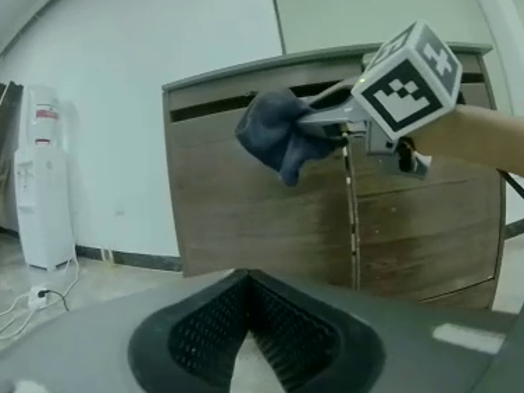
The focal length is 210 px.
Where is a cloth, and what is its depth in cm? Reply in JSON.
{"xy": [280, 134], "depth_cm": 26.5}
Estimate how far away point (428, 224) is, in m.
0.322
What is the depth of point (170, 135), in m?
0.460
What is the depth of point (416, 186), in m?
0.332
